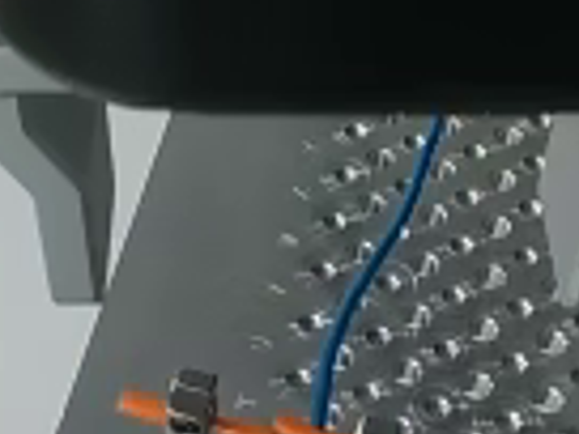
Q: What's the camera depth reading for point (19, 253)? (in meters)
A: I'd estimate 0.398 meters.
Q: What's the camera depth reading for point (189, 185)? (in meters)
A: I'd estimate 0.414 meters.
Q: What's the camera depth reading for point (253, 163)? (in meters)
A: I'd estimate 0.421 meters.
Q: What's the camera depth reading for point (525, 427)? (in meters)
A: I'd estimate 0.363 meters.
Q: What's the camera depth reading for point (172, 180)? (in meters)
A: I'd estimate 0.415 meters.
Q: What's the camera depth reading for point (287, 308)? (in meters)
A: I'd estimate 0.385 meters.
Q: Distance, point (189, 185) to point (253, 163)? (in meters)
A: It comes to 0.023 meters.
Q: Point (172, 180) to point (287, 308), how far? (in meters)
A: About 0.062 meters, straight-line.
